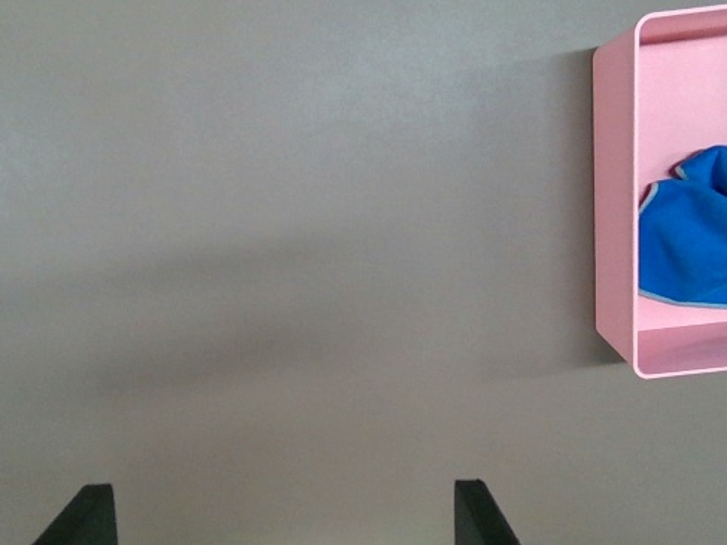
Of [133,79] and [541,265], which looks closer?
[133,79]

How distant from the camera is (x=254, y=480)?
0.667 m

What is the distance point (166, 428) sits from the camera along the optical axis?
64.8 cm

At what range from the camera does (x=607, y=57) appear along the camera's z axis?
0.550 meters

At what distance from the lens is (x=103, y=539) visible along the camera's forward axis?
13.7 cm

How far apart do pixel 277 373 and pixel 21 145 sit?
36.2cm

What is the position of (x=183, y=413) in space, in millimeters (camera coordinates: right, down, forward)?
(-206, 161, 645)

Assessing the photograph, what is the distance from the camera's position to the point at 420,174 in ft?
1.972

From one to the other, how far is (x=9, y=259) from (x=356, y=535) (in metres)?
0.509

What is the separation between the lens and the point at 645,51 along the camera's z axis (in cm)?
58.7

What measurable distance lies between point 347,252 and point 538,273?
205mm

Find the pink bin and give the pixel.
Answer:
[611, 206]

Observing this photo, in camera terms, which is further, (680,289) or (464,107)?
(680,289)

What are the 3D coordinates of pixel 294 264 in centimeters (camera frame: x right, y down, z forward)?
(-7.5, -0.9, 61.4)

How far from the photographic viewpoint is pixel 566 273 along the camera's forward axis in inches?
24.86

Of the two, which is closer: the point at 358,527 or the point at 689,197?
the point at 689,197

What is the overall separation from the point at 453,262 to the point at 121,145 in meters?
0.368

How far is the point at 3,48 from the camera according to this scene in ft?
1.816
